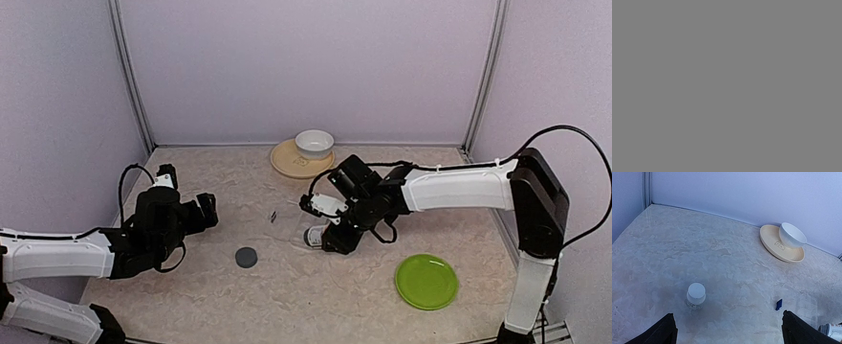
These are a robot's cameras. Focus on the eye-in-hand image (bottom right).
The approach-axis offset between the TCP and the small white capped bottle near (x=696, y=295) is 8.3 centimeters.
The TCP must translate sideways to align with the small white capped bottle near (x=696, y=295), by 4.9 centimeters to the left.
